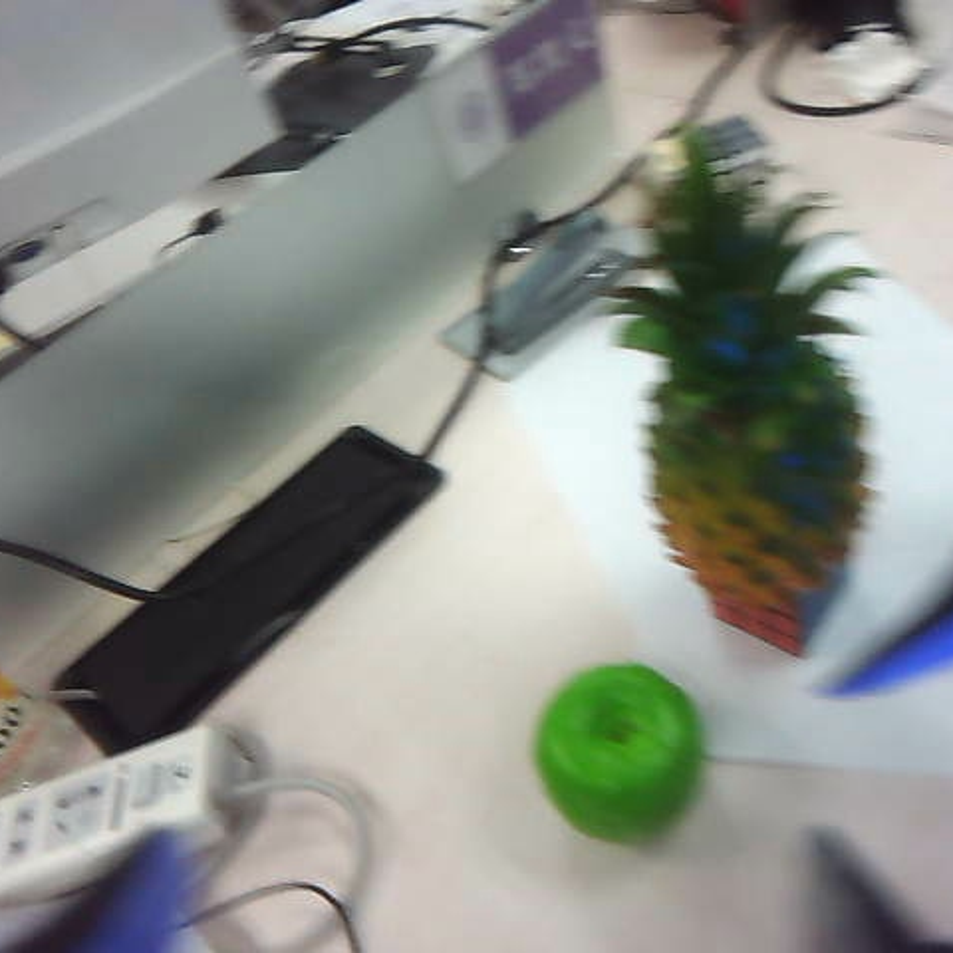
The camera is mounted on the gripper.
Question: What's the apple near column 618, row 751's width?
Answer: The real width of the apple near column 618, row 751 is roughly 0.077 metres.

